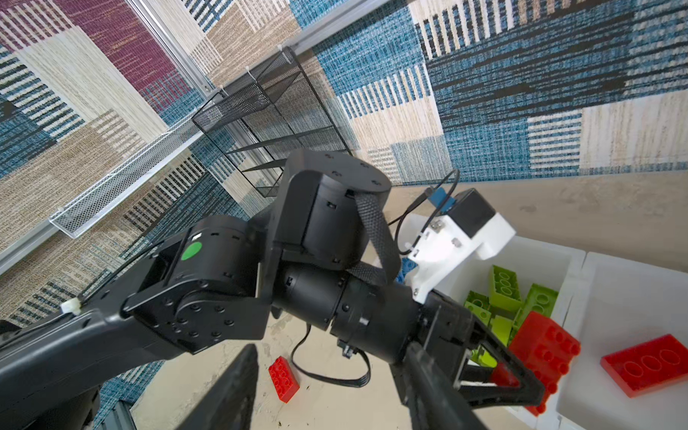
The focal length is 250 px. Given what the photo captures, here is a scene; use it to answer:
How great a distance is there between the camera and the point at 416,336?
0.595ft

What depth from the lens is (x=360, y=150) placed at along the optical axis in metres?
0.69

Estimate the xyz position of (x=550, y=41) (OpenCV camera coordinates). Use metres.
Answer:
(0.294, -0.233, 0.375)

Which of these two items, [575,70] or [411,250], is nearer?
[411,250]

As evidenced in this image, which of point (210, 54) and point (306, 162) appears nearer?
point (306, 162)

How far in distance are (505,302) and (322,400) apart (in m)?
0.30

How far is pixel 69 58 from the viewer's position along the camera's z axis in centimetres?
54.8

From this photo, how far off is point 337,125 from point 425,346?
23.08 inches

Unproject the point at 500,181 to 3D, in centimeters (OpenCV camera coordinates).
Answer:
(31.7, -6.4, 53.4)

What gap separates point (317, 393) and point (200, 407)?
1.384 feet

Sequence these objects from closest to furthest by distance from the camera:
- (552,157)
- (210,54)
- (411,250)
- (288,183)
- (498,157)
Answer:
1. (288,183)
2. (411,250)
3. (552,157)
4. (498,157)
5. (210,54)

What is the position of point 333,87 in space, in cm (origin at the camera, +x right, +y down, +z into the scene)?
(-2.6, -27.7, 58.9)

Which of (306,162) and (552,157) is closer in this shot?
(306,162)

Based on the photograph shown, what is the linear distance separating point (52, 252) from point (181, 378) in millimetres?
393

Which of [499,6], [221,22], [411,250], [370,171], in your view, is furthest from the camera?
[221,22]

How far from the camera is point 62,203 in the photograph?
549 mm

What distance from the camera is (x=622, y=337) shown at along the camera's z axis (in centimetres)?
30.1

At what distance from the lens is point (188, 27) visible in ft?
2.10

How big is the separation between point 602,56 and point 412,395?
1.652ft

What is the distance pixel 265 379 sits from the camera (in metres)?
0.48

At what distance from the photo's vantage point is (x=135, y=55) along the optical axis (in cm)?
64.1

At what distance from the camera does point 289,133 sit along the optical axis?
2.449 ft

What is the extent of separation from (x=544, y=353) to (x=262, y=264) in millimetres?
217
